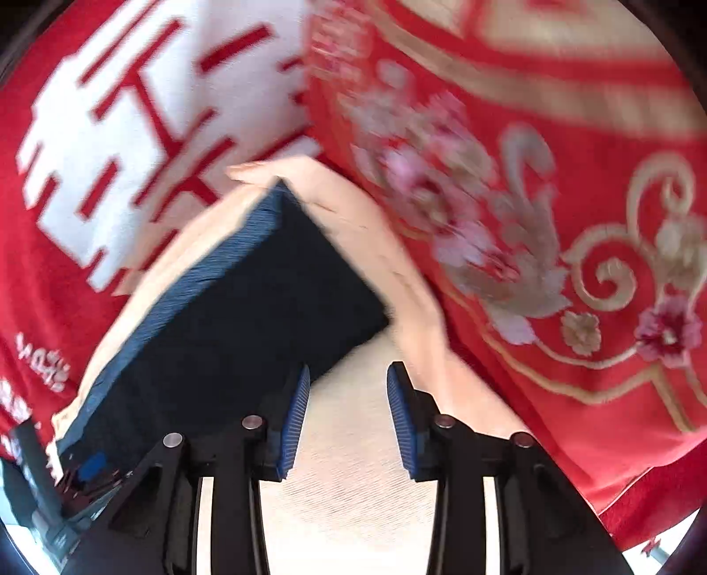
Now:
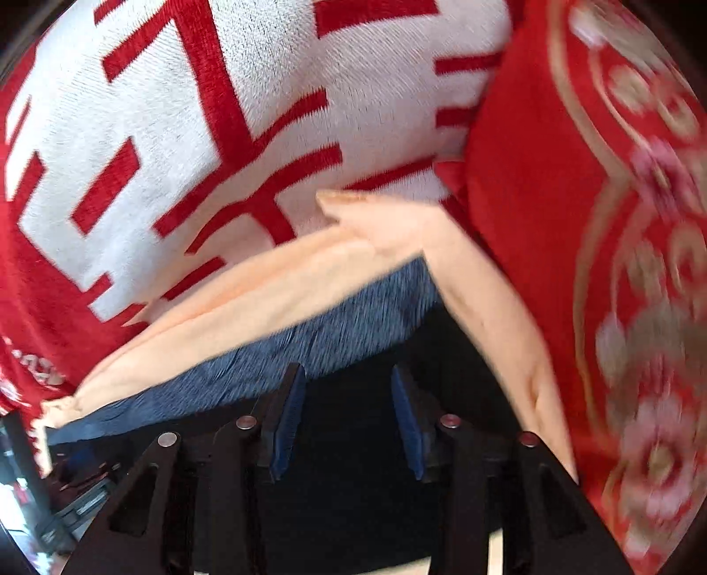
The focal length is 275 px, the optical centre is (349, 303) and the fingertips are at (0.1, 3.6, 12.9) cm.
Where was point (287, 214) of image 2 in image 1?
[212, 185]
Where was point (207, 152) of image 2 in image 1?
[157, 154]
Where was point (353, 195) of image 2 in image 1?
[252, 164]
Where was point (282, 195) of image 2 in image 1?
[205, 173]
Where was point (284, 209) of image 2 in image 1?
[208, 182]
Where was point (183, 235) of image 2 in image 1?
[150, 208]
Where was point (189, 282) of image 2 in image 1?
[156, 252]
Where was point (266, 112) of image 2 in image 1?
[184, 125]
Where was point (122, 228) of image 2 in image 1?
[111, 211]
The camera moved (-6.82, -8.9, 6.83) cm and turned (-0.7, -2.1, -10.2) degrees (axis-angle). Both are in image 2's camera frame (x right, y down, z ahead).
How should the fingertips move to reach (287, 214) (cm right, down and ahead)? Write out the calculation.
In image 1: (212, 185)
Lens distortion: too large to triangulate
Depth ≈ 18.2 cm
Right of the camera ≈ -4.3 cm
Down from the camera ≈ -6.2 cm
Offset = (right, down, depth) - fingertips = (-4.3, -6.2, 18.2) - (0.1, 3.6, 12.9) = (-4.4, -9.8, 5.3) cm
Between the fingers? no
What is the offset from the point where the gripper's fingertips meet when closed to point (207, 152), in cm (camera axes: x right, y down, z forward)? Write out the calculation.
In image 1: (157, 154)
Lens distortion: too large to triangulate
Depth ≈ 11.6 cm
Right of the camera ≈ -7.5 cm
Down from the camera ≈ -8.1 cm
Offset = (right, down, depth) - fingertips = (-7.5, -8.1, 11.6) - (0.1, 3.6, 12.9) = (-7.6, -11.7, -1.3) cm
Between the fingers? no
